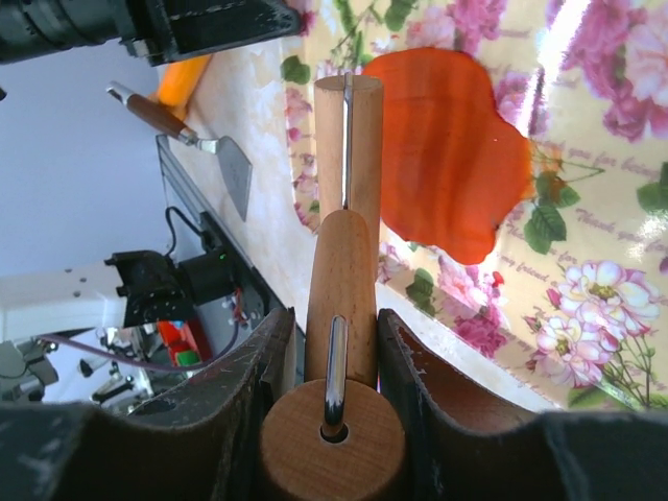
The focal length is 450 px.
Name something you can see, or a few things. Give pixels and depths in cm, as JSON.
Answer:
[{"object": "dough", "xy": [443, 157], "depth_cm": 22.2}, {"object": "rolling pin", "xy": [347, 137], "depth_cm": 17.9}]

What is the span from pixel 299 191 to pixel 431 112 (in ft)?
0.515

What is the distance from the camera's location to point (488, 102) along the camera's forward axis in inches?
7.56

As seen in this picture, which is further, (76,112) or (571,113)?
(76,112)

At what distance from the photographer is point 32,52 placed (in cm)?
30.1

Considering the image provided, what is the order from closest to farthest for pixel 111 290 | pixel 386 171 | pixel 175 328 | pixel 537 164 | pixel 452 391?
1. pixel 452 391
2. pixel 537 164
3. pixel 386 171
4. pixel 111 290
5. pixel 175 328

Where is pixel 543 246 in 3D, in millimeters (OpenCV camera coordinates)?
(91, -2, 193)

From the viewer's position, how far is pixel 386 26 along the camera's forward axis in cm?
23.2

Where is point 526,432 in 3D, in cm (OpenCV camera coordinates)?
(1.5, 1.4, 3.4)

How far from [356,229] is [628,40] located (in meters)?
0.108

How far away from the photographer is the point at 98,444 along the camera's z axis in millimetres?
34

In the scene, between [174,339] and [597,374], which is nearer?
[597,374]

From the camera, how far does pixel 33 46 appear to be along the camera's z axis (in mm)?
296

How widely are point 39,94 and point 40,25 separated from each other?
1.402ft

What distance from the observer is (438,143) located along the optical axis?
221 mm

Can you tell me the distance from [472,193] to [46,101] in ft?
2.188

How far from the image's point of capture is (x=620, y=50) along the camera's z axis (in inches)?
5.69

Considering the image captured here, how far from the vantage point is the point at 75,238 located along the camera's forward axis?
0.798m
